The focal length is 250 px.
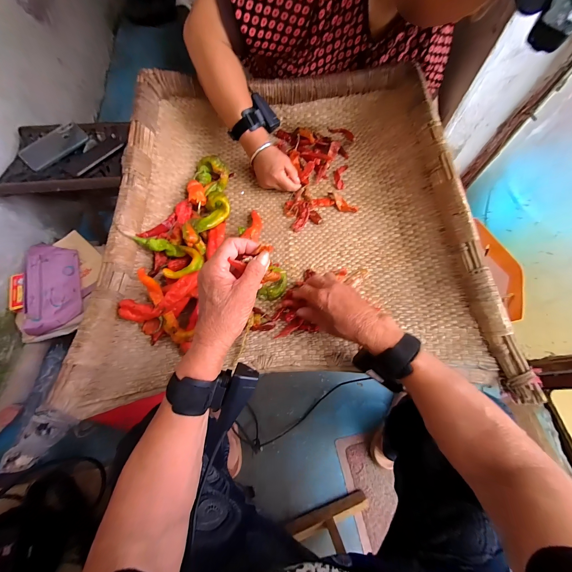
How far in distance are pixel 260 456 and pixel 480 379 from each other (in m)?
0.569

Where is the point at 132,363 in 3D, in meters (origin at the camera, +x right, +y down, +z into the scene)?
(-0.229, 0.116, 0.378)

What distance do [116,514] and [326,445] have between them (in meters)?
0.586

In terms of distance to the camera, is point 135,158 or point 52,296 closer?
point 135,158

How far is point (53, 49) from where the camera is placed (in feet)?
3.061

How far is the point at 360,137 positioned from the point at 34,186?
2.598ft

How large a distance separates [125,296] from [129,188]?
0.617ft

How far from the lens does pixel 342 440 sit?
698 mm

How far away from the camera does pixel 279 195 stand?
0.552m

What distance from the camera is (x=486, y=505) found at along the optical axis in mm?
261

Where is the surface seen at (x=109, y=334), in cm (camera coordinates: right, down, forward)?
(-26.2, 7.1, 37.4)

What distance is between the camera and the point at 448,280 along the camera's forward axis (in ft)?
1.480

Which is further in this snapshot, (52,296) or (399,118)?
(52,296)

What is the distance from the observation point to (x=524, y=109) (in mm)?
697

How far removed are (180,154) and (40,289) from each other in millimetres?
516

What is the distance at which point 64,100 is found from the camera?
984mm

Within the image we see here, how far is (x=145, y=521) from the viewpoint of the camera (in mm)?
224

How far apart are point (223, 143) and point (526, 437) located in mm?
727

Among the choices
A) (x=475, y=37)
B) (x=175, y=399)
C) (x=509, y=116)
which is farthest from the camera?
(x=509, y=116)

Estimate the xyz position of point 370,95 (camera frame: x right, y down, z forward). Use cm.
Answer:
(19.6, -44.1, 58.8)

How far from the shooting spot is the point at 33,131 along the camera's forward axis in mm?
724

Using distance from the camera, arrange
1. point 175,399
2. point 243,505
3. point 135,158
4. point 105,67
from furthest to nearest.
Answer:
1. point 105,67
2. point 135,158
3. point 243,505
4. point 175,399

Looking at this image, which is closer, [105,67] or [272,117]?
[272,117]
